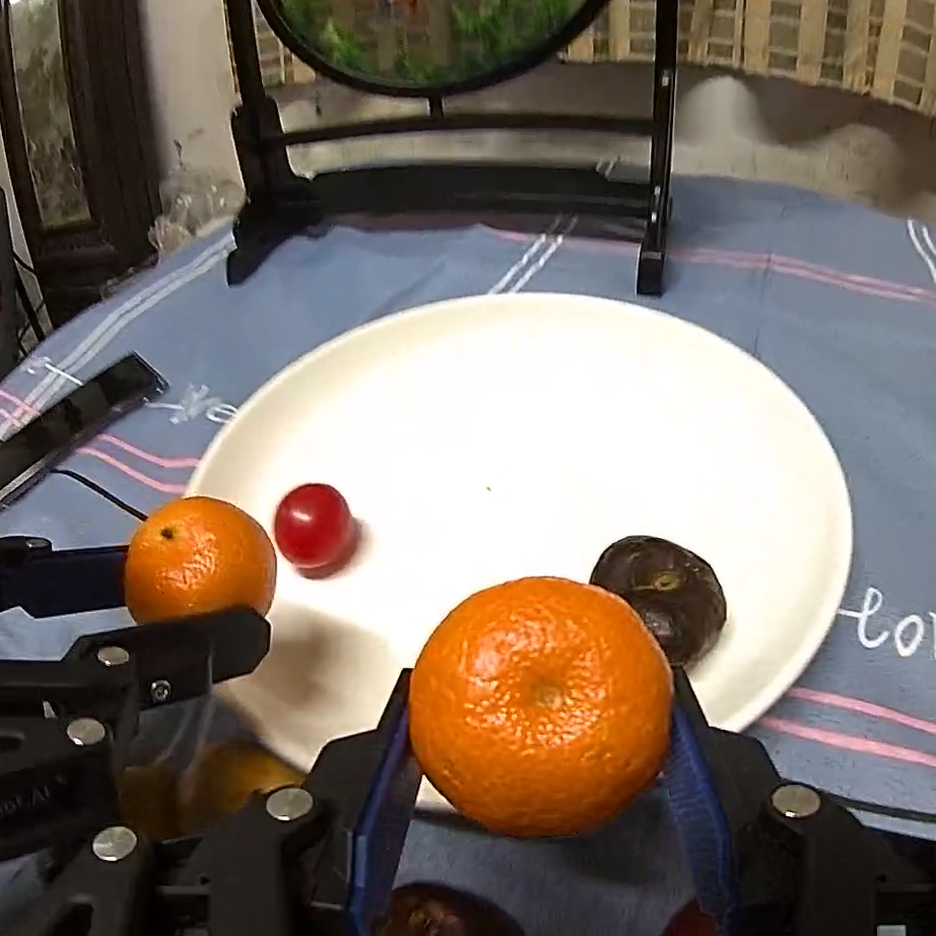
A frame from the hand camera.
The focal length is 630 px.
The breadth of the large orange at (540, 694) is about 4.1 centimetres.
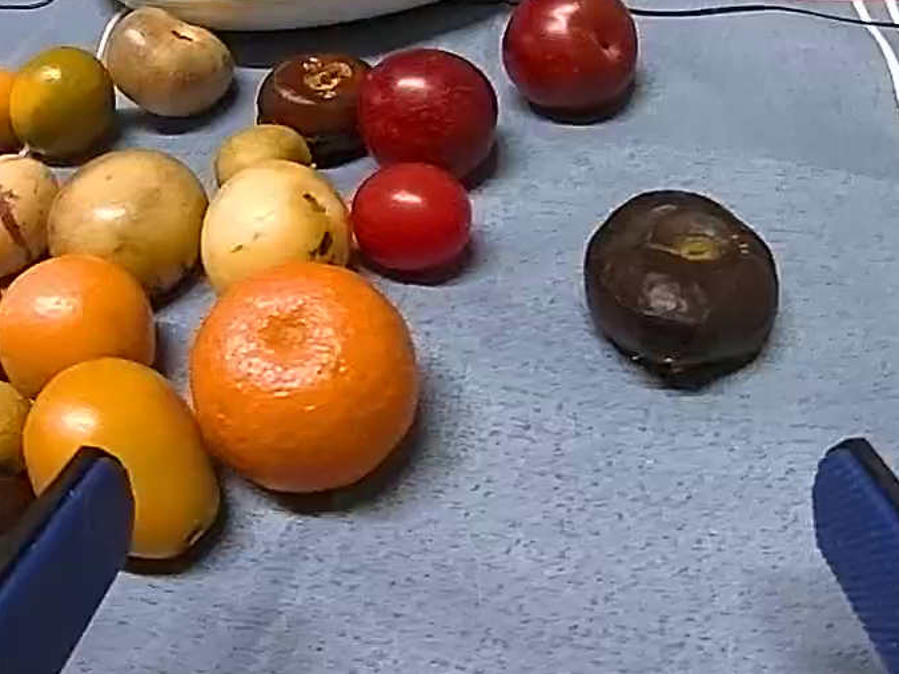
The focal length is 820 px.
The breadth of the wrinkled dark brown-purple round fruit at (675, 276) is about 4.5 centimetres.
